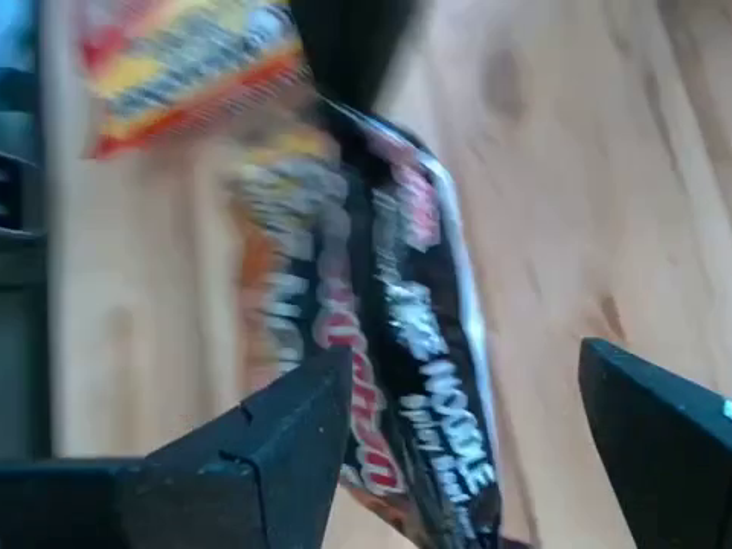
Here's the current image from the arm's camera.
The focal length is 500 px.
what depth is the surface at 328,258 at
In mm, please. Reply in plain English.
It's roughly 129 mm from the lens.
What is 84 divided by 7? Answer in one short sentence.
84 divided by 7 is 12.
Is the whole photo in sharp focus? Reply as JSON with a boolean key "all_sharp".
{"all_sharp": false}
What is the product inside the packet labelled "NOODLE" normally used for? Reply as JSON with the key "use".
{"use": "cooking and eating as a meal or snack"}
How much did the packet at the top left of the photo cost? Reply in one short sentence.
I can't tell from the photo how much that packet cost.
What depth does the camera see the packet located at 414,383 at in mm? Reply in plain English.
That's 113 mm.
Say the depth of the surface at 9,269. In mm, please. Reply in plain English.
It's about 291 mm away.
